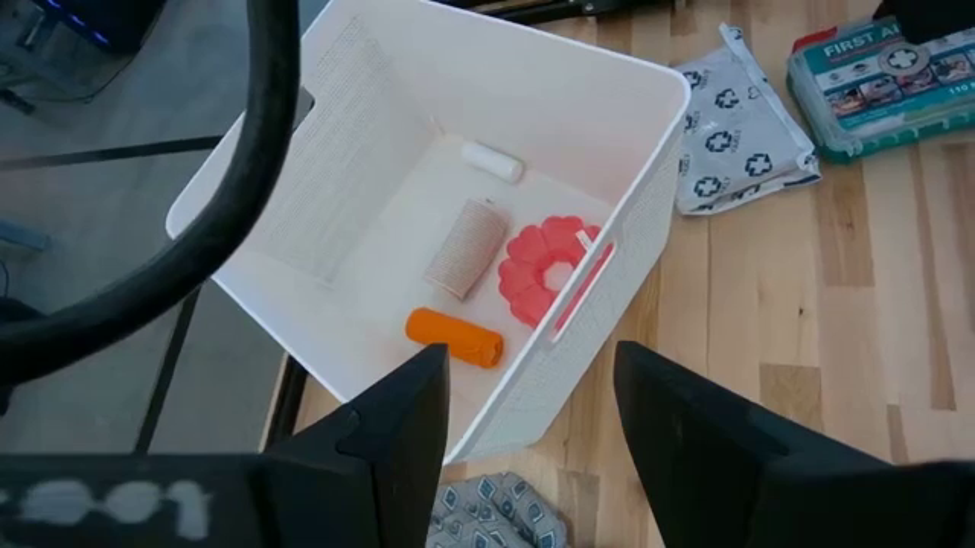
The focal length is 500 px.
Is the robot's tool lined up with the beige gauze roll at pixel (476,238), allowing 4 centimetres of error?
Answer: no
How big is the gap between the gripper tips and the orange cloth-wrapped cylinder at pixel (476,343)?
Answer: 40 centimetres
how far is the beige gauze roll at pixel (476,238) in front of gripper along the direction its pointing
Answer: 42 centimetres
